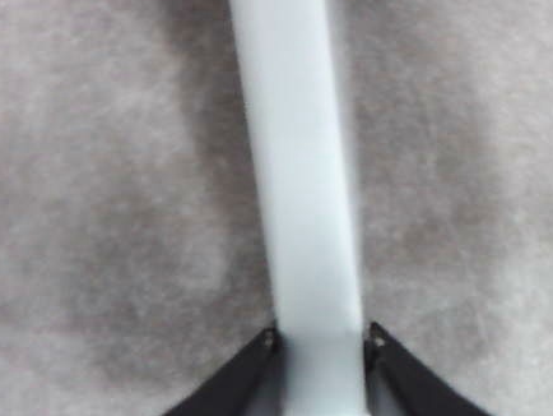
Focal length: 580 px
distance from the surface at (359, 33) to the surface at (29, 253) is roughly 0.09 metres
The surface at (372, 304) and the surface at (483, 181) sit about 0.04 metres from each other.
From where the picture was taken, the surface at (29, 253) is about 0.14 metres away.
As far as I can tell, the surface at (359, 33) is 0.14 metres from the camera.
The picture puts the surface at (372, 304) at a depth of 0.13 metres.
In this photo, of the surface at (272, 110) and the surface at (65, 258), the one closer to the camera is the surface at (272, 110).
Looking through the camera, the surface at (218, 303) is about 0.14 metres away.
